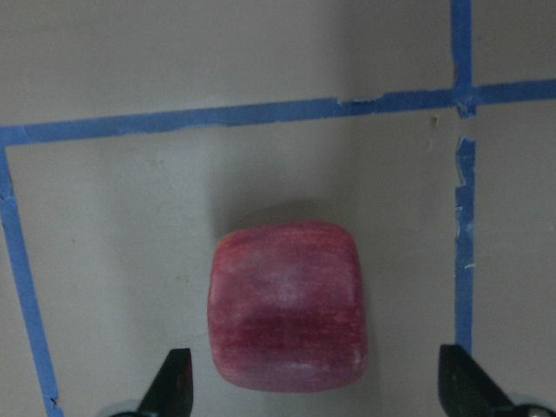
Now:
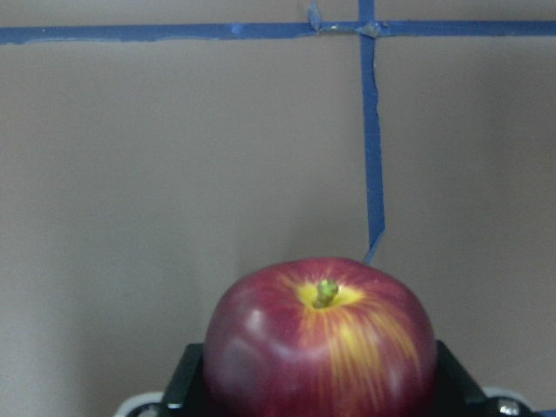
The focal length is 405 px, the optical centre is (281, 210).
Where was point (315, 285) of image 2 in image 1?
out of view
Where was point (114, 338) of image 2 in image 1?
out of view
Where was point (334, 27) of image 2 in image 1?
out of view
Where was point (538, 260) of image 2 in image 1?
out of view
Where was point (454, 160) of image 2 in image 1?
out of view
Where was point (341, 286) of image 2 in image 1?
out of view
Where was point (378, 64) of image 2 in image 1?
out of view
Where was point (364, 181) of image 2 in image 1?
out of view
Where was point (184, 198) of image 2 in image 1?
out of view
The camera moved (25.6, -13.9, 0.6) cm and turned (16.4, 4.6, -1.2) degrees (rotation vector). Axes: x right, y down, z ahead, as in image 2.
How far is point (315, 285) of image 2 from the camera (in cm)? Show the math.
Same point in image 1: out of view, so can't triangulate
Depth: about 15.8 cm
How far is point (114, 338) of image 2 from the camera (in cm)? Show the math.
Same point in image 1: out of view, so can't triangulate
Depth: about 22.4 cm
